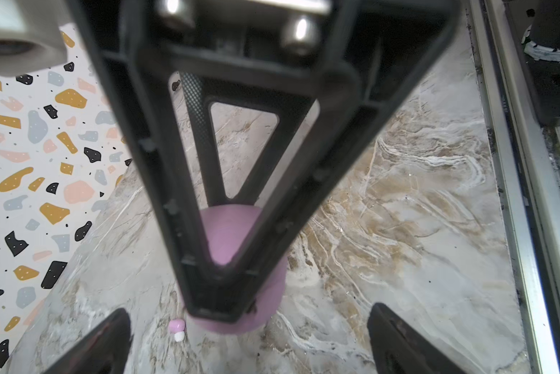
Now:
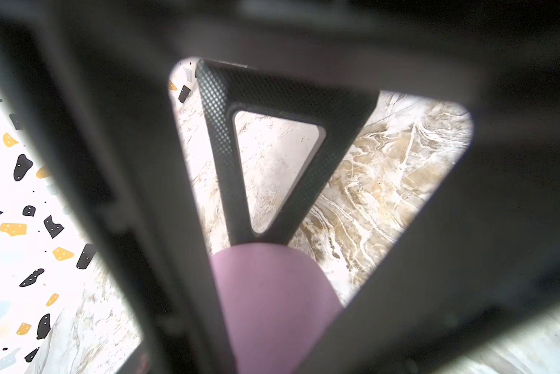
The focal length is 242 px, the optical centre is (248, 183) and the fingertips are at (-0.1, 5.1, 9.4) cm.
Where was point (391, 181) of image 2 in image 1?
[357, 192]
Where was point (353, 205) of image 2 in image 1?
[324, 214]
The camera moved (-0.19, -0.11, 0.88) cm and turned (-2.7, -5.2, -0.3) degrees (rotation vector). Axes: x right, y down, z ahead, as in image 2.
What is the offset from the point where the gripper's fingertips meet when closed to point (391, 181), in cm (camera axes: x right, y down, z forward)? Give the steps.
Same point in image 1: (357, 192)
Lens distortion: small
With the camera's turn undone = (357, 192) rotated by (2.7, 5.2, 0.3) degrees = (385, 181)
Disparity in x = 385 - 391 = -6 px, too small to triangulate
Depth by eye ≈ 26.0 cm
Right of the camera = (x - centre x) · depth / focal length = (391 - 248) · 26.0 / 242 = 15.4 cm
Down from the camera = (y - centre y) · depth / focal length = (181 - 183) · 26.0 / 242 = -0.2 cm
From the fingertips = (right, down, depth) - fingertips = (15.4, -0.2, 26.0) - (-0.1, 5.1, 9.4) = (15.5, -5.3, 16.6) cm
Between the fingers? no
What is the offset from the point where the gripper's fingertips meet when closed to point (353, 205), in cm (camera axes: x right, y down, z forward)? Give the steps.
Same point in image 1: (324, 214)
Lens distortion: small
With the camera's turn undone = (324, 214) rotated by (2.7, 5.2, 0.3) degrees = (348, 204)
Disparity in x = 348 - 353 = -5 px, too small to triangulate
Depth by eye ≈ 27.0 cm
Right of the camera ≈ 11.7 cm
Down from the camera ≈ 2.2 cm
From the fingertips = (right, down, depth) - fingertips = (11.7, 2.2, 27.0) - (-0.1, 5.1, 9.4) = (11.8, -2.9, 17.6) cm
Between the fingers? no
